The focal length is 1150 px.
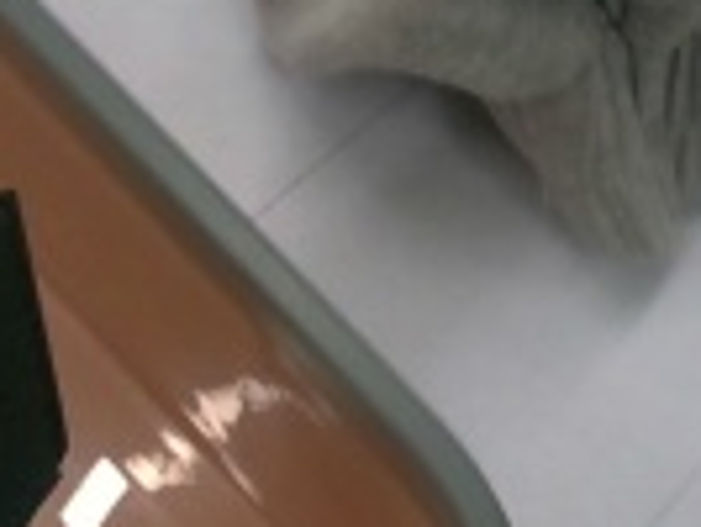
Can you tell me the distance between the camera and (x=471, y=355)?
0.212m

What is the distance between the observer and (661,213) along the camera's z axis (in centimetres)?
20.1

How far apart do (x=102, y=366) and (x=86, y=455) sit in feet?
0.050

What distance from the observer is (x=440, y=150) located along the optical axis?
228 mm

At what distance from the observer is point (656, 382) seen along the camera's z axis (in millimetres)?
210

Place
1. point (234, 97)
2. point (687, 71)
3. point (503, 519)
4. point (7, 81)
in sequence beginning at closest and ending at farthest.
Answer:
point (503, 519), point (7, 81), point (687, 71), point (234, 97)

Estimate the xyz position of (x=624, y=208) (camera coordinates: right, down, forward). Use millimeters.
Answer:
(48, -10, 197)

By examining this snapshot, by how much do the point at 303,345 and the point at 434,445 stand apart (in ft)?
0.059

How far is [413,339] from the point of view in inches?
8.38

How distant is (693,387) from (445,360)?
4.8 centimetres

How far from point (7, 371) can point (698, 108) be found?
148 mm

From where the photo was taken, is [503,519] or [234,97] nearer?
[503,519]

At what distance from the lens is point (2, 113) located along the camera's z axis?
0.154m

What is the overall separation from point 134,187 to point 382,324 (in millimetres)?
89

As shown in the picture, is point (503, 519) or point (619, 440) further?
point (619, 440)

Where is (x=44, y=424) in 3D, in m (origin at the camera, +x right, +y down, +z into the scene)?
(-0.022, 0.012, 0.090)

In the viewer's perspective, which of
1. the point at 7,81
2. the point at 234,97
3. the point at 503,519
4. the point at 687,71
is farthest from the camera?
the point at 234,97

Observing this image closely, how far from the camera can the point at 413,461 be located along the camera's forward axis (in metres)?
0.116

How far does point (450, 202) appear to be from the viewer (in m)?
0.224

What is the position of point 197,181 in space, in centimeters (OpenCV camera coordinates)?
(-1.5, -0.8, 12.5)

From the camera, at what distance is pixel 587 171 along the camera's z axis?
0.195m

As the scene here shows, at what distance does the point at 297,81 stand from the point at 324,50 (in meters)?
0.037
